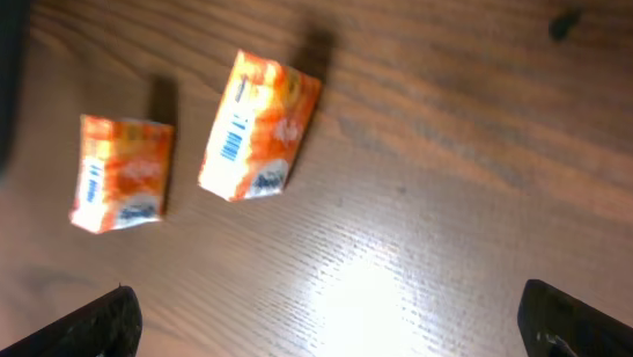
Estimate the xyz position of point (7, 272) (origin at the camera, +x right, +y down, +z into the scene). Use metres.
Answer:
(-0.313, 0.095, 0.381)

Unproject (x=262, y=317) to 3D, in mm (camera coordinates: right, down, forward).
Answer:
(-37, 95, 258)

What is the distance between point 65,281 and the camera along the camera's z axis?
34.4 centimetres

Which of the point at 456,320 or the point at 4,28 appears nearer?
the point at 456,320

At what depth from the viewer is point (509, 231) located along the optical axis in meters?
0.191

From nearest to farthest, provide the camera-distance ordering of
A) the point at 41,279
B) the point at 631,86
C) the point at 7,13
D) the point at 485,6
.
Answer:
the point at 631,86 < the point at 485,6 < the point at 7,13 < the point at 41,279

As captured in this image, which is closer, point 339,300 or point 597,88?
point 597,88

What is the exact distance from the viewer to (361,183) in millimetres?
222

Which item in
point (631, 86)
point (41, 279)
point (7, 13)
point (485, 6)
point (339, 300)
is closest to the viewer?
point (631, 86)

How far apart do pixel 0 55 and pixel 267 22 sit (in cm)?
25.6

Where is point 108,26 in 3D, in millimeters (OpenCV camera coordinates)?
(-164, -120, 296)

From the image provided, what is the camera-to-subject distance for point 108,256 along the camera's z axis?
317mm

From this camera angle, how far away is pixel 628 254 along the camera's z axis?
0.561 ft

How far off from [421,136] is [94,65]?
0.267 m

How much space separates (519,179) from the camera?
188mm

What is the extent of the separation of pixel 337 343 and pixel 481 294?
0.309ft

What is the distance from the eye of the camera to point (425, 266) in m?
0.210

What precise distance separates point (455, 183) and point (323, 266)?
9.4 centimetres

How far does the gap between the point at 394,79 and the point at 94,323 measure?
0.590 ft

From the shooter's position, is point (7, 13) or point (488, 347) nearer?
point (488, 347)

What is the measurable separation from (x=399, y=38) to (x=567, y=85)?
86 millimetres

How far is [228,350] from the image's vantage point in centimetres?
27.3

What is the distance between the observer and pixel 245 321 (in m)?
0.264
